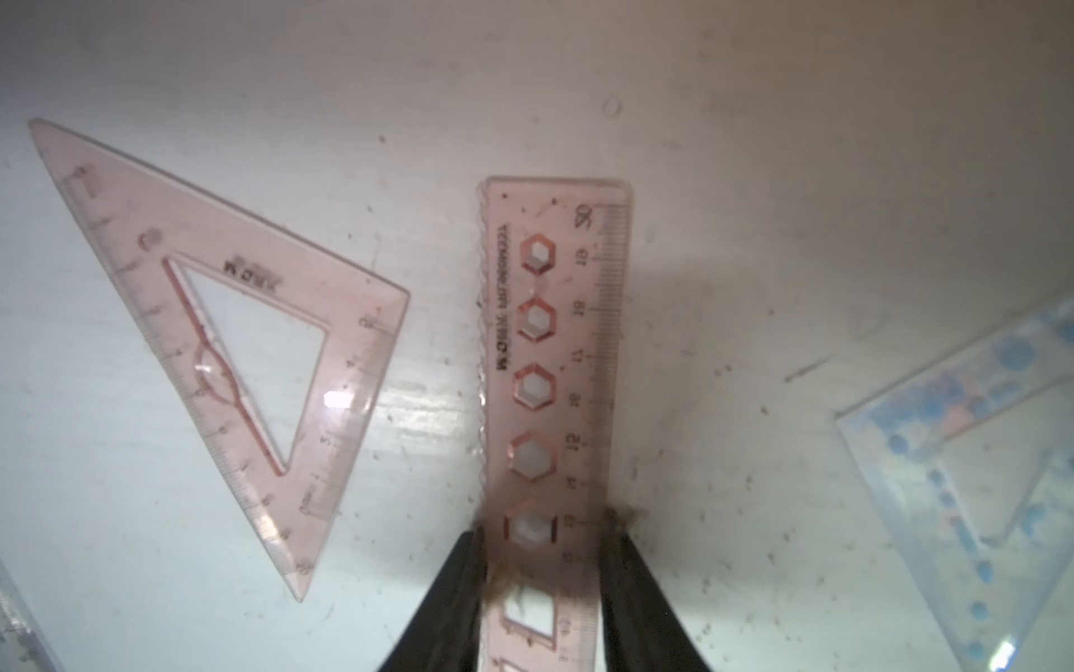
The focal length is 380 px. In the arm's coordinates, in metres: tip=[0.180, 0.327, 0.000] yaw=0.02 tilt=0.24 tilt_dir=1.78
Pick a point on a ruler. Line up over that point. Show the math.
Ruler: at (162, 232)
Going straight down, the gripper lands at: (539, 547)
Error right in the picture ~ -0.077 m
Error up in the picture ~ 0.073 m
Picture right, in the arm's axes = (cos(yaw), sin(yaw)) = (cos(0.02), sin(0.02)) = (1.000, 0.020)
Picture up, in the arm's axes = (-sin(yaw), cos(yaw)) = (-0.020, 1.000)
Move = error right * picture right + error up * picture up = -0.077 * (1.000, 0.020) + 0.073 * (-0.020, 1.000) = (-0.078, 0.071) m
Target = tip + move = (0.180, 0.327) + (-0.078, 0.071) = (0.102, 0.398) m
Distance to move = sqrt((-0.078)**2 + 0.071**2) = 0.105 m
Lined up to begin with (within 0.02 m)? 0.105 >= 0.02, so no
